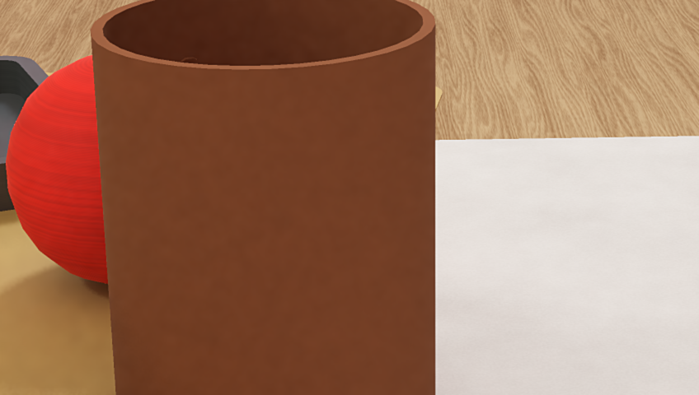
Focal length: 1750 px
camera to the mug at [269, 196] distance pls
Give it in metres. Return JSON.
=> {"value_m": 0.407}
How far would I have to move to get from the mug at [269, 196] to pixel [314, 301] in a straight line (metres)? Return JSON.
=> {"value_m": 0.029}
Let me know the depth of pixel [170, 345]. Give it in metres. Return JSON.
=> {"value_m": 0.428}
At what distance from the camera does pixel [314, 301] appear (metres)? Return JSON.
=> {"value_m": 0.418}
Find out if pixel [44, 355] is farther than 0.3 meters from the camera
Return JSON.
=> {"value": true}
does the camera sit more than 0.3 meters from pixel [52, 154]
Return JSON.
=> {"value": true}
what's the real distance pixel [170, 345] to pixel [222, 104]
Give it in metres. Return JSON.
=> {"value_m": 0.066}
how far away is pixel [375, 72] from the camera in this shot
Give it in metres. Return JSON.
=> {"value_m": 0.407}
